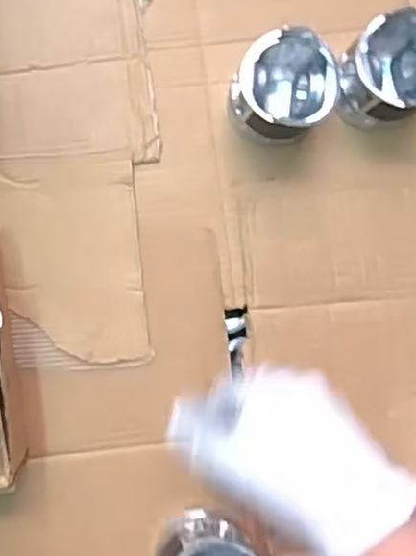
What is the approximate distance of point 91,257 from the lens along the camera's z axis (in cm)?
58.2

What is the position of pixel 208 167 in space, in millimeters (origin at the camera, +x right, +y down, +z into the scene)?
(0, -103, 599)

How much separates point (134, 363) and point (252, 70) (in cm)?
27.3

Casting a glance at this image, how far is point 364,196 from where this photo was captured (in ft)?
2.03

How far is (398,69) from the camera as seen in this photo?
0.60m

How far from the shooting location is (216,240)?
1.978 ft

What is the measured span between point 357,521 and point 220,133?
1.163 ft

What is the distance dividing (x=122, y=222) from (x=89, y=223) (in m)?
0.03

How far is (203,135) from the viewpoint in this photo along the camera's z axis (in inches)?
23.53

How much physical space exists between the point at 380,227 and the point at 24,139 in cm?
33.8

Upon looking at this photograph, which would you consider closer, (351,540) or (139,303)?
(351,540)

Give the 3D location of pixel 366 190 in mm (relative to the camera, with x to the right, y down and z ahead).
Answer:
(144, -83, 619)

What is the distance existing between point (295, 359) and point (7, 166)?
31.2cm

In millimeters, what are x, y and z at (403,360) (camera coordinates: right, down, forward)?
(171, 68, 624)

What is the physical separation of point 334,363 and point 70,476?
0.25 metres

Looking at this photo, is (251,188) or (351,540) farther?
(251,188)

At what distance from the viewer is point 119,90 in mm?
583

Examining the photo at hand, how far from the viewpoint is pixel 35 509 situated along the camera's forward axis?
0.58m

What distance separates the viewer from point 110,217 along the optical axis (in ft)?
1.91

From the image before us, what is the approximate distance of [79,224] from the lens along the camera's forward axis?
1.901 feet
